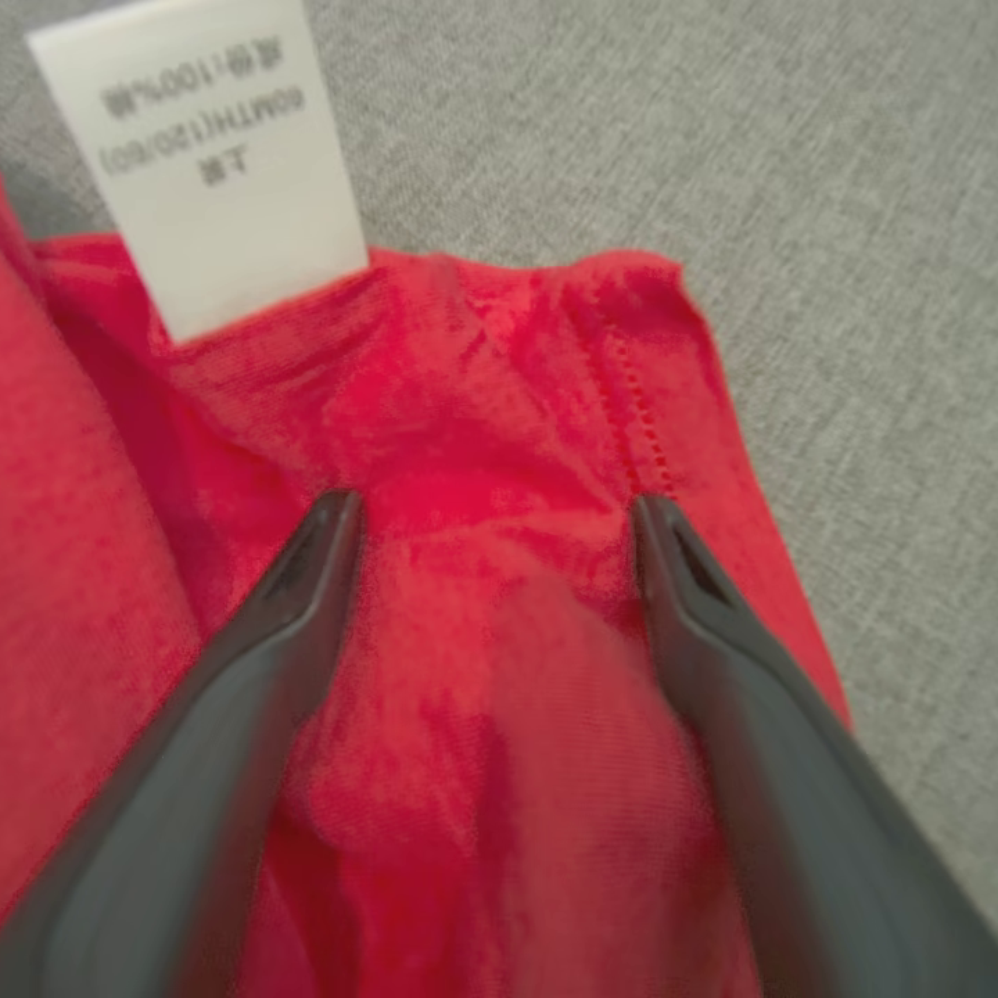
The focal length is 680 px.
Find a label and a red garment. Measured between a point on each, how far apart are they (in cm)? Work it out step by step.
Label: pixel (186, 85), depth ≈ 6.6 cm
Red garment: pixel (57, 473), depth ≈ 7.1 cm
Offset across the image ≈ 4.1 cm
Depth offset = 7.1 - 6.6 = 0.5 cm
Total distance = √(offset across the image² + depth offset²) = √(4.1² + 0.5²) = 4.1 cm
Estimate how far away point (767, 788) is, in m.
0.06
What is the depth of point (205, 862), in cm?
5.9
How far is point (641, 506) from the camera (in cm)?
9.4
